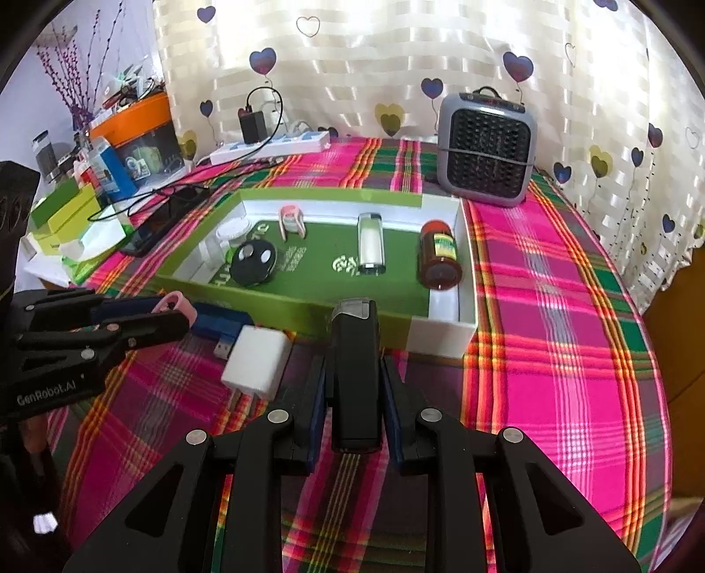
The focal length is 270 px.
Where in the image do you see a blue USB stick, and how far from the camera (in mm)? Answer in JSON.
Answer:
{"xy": [219, 324], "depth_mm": 172}

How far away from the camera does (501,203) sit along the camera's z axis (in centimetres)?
27.7

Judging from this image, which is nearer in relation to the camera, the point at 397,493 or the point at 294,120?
the point at 397,493

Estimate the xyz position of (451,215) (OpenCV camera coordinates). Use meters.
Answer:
(0.096, -0.076, 0.239)

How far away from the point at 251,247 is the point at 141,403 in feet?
0.502

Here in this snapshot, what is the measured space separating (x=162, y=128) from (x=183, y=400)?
0.591 metres

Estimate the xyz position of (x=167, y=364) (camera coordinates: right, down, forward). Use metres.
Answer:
(-0.138, 0.052, 0.166)

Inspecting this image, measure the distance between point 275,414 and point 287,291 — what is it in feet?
0.450

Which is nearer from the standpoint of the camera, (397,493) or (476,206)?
(397,493)

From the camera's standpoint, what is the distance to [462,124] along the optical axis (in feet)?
0.761

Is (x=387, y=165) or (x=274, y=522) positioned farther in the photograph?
(x=387, y=165)

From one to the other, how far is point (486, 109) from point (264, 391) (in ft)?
1.051

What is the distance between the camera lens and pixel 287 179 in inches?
13.84

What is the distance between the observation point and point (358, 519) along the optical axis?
3.96 inches

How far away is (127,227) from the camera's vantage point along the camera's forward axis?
0.296 metres

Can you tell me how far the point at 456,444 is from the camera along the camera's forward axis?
0.205 ft

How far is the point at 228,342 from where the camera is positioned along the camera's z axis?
0.168 m

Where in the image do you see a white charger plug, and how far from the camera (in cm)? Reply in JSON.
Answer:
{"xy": [257, 364], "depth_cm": 14.6}

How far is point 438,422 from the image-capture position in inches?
2.85
